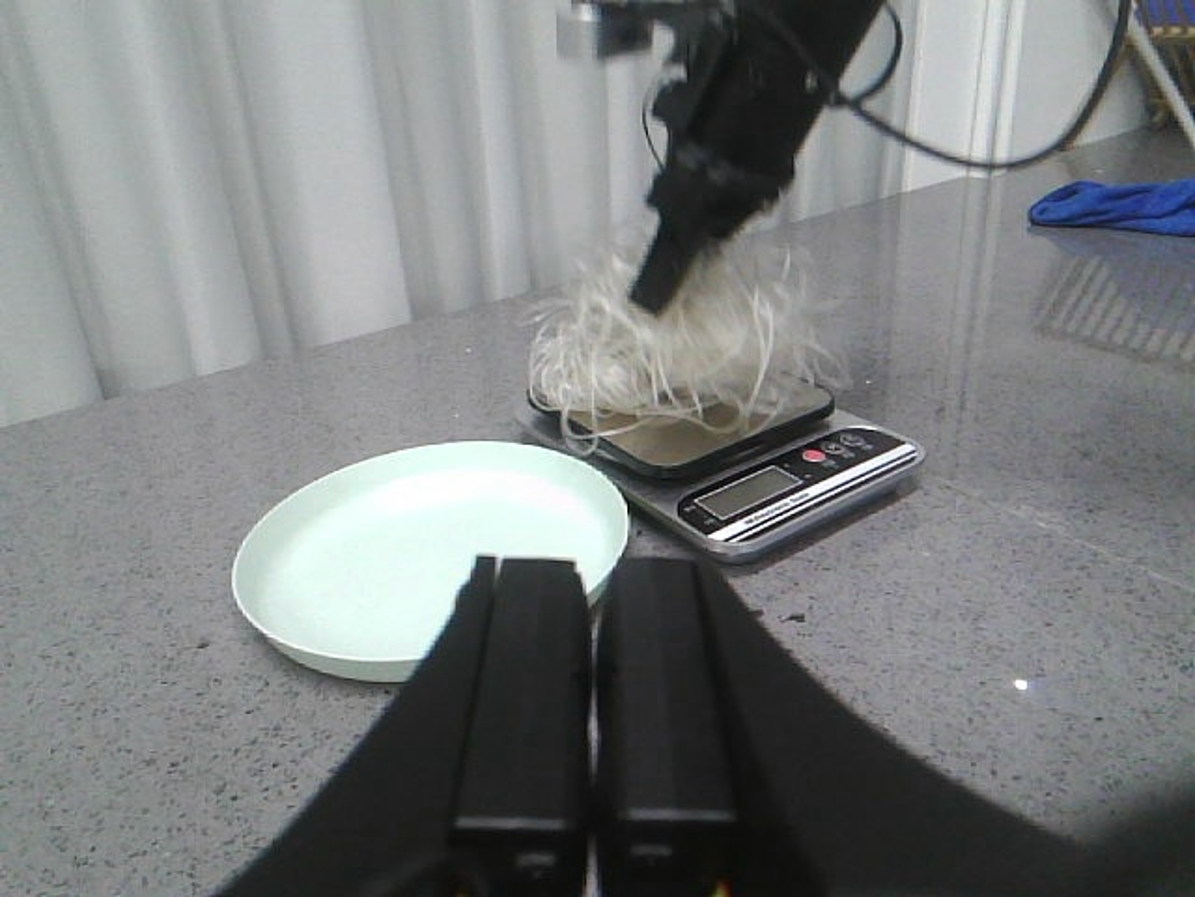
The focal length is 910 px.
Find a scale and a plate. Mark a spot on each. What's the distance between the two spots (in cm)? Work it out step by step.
Scale: pixel (747, 477), depth ≈ 46.0 cm
Plate: pixel (421, 552), depth ≈ 45.2 cm
Difference across the image ≈ 16.7 cm
Depth difference = 46.0 - 45.2 = 0.8 cm
Distance = √(difference across the image² + depth difference²) = √(16.7² + 0.8²) = 16.7 cm
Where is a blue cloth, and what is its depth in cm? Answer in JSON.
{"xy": [1121, 200], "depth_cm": 91.2}
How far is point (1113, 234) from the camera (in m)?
0.892
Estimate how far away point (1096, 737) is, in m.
0.323
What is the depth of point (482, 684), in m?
0.087
